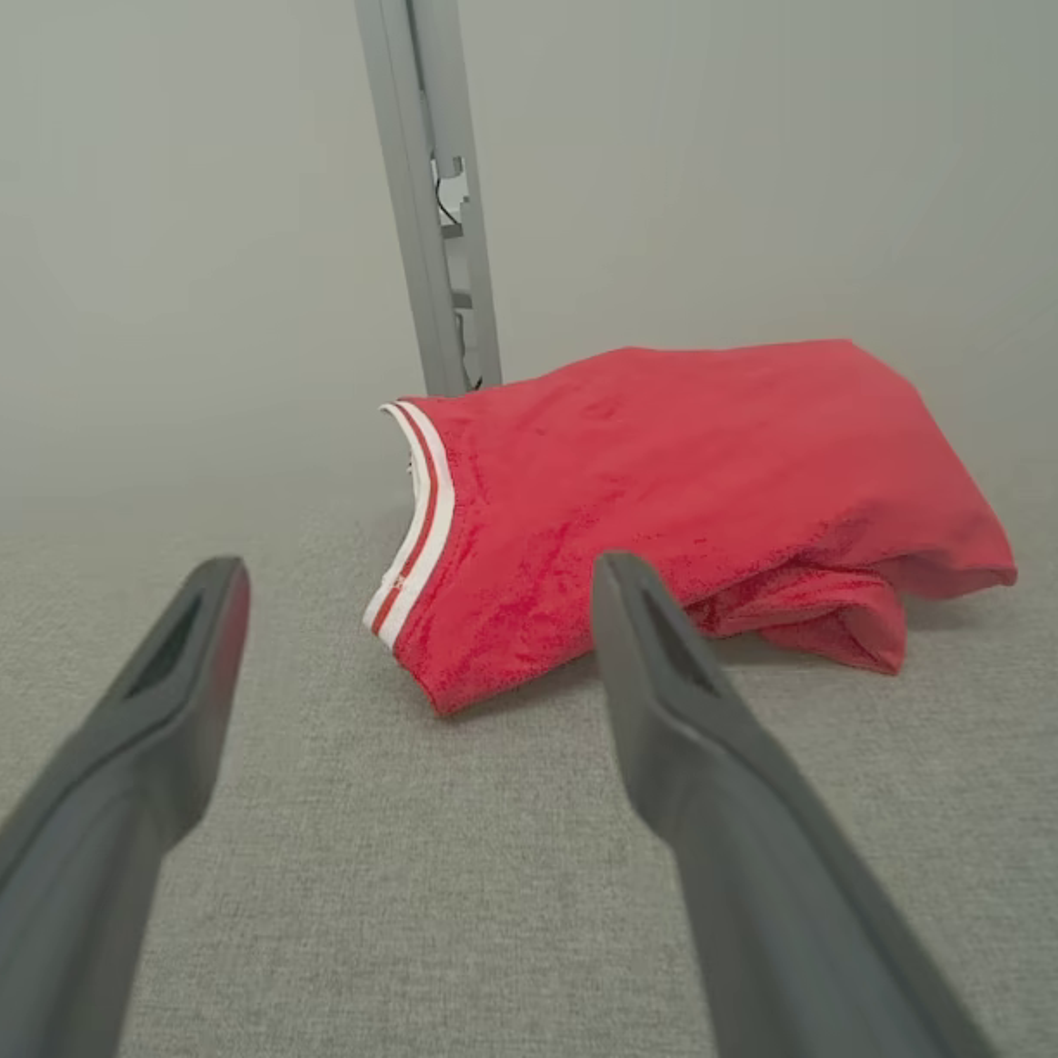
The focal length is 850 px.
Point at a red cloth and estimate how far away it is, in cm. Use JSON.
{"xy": [751, 464], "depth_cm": 31.0}
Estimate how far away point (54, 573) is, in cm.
45.3
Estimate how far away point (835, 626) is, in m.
0.29
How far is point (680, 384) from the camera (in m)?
0.36
